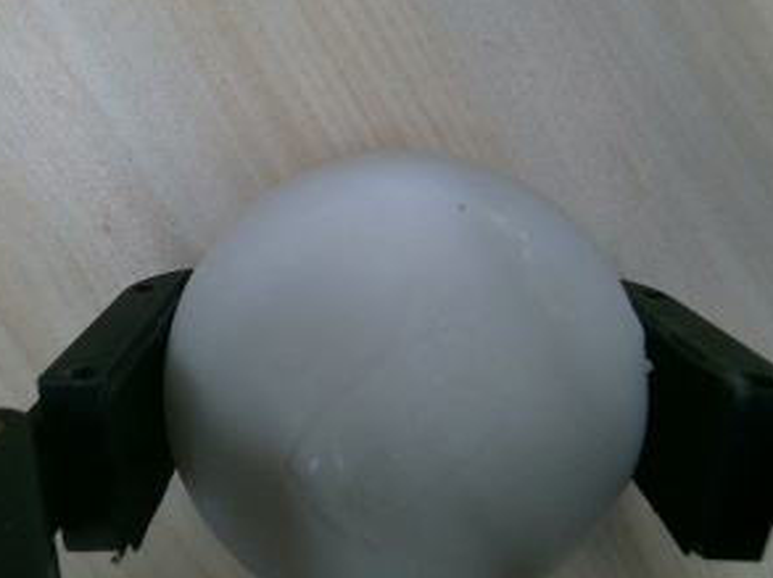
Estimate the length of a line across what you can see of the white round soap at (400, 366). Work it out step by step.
Physical span ≈ 6.3 cm
Edges: (167, 366), (647, 366)
Span in the image = 647 − 167 = 480 px
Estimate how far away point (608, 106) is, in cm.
9.9
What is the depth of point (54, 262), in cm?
10.6
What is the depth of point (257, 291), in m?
0.070
